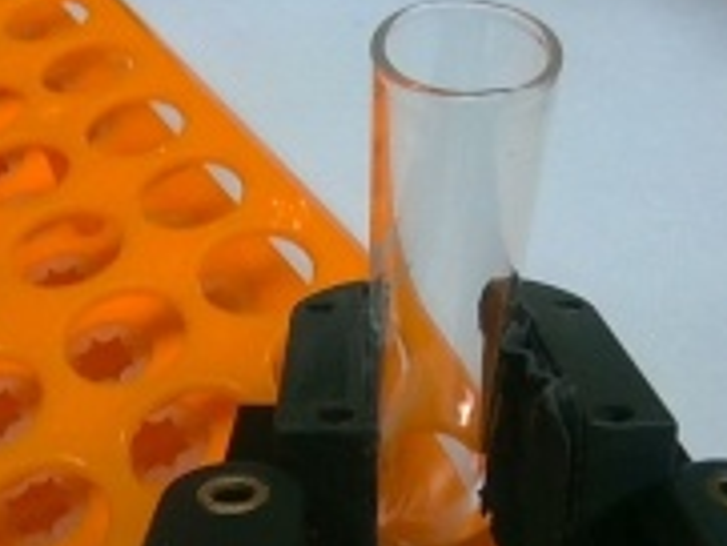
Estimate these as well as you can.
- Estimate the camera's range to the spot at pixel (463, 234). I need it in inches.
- ~2.6 in
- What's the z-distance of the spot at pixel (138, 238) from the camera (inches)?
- ~5.6 in
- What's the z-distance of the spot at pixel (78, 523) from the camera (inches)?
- ~4.3 in
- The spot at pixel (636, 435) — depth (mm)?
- ~74 mm
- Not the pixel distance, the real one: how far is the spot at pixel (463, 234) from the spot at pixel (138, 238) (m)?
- ~0.088 m
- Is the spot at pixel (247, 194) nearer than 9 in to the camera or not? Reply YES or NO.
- YES
